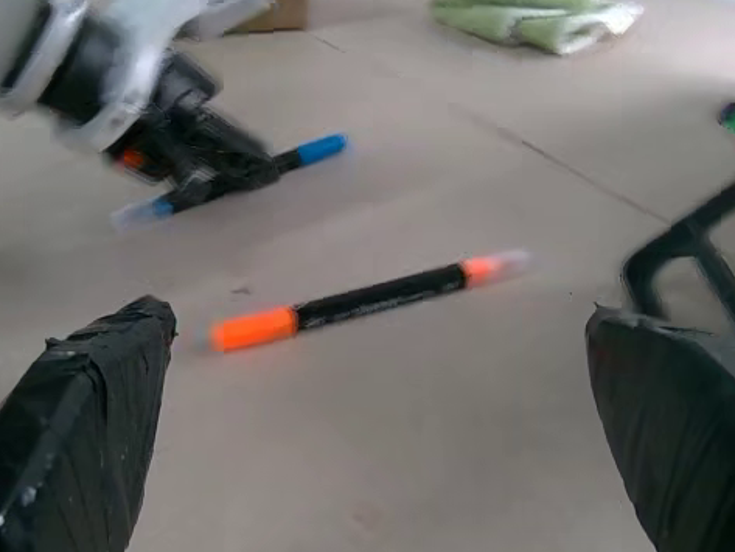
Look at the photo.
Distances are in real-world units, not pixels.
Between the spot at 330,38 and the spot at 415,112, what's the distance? roughly 16.5 cm
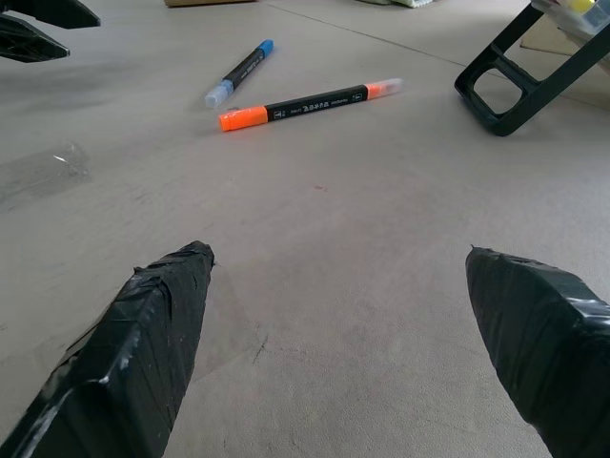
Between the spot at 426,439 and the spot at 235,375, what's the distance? roughly 6.4 cm
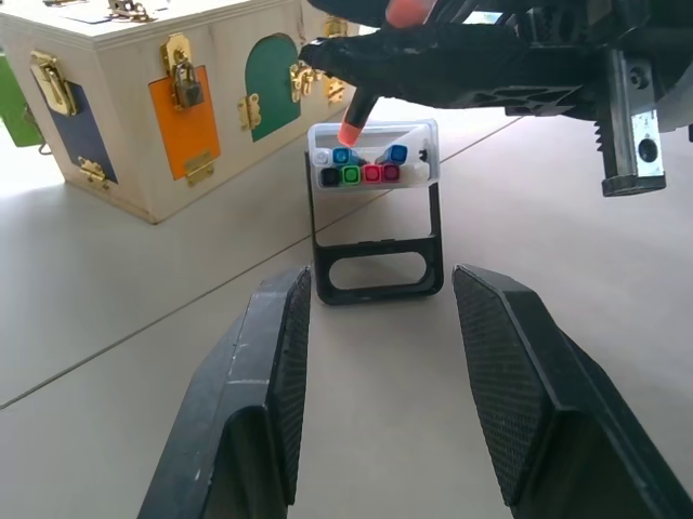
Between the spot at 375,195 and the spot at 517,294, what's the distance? roughly 29.0 cm
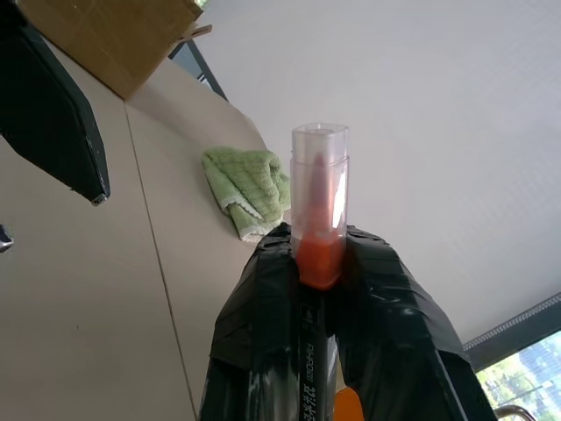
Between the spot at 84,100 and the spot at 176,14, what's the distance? roughly 30.6 cm
